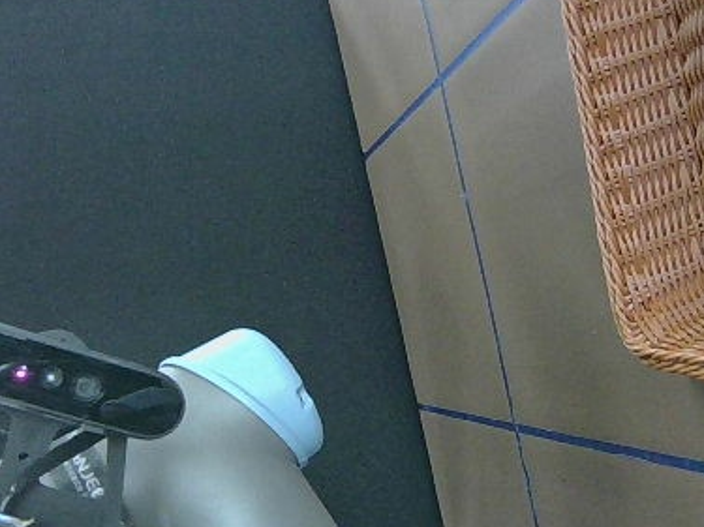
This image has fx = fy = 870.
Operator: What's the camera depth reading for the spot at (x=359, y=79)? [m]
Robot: 1.31 meters.
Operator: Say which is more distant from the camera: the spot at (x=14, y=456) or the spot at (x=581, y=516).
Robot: The spot at (x=581, y=516).
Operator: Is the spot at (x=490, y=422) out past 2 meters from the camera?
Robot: No.
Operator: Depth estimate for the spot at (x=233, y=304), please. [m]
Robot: 1.31 meters.
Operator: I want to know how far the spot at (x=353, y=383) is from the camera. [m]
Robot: 1.33 meters.
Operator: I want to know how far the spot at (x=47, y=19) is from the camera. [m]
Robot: 1.29 meters.
